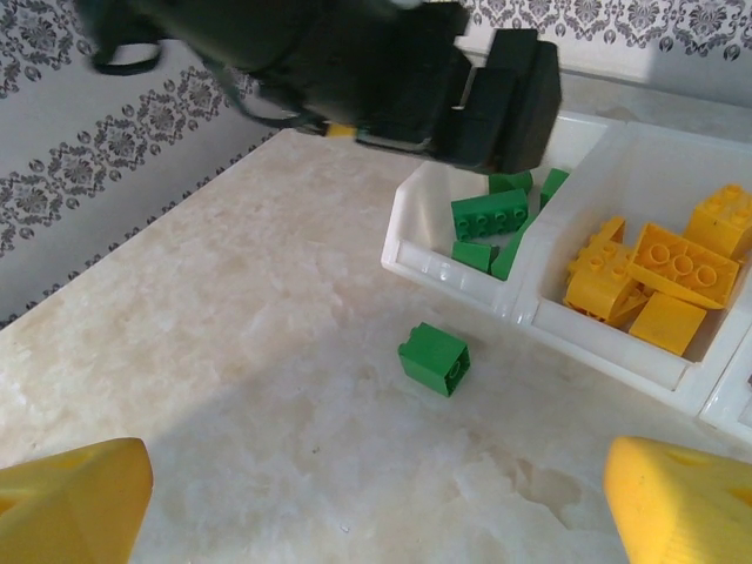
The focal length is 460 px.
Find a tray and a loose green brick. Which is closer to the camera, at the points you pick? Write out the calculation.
Tray: pixel (445, 267), depth: about 35.3 cm
Loose green brick: pixel (434, 357), depth: about 31.9 cm
Depths: 31.9 < 35.3
Closer to the camera: loose green brick
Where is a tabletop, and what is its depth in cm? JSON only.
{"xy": [236, 306], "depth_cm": 44.0}
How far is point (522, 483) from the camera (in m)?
0.29
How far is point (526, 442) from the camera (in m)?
0.30
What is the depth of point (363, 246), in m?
0.45
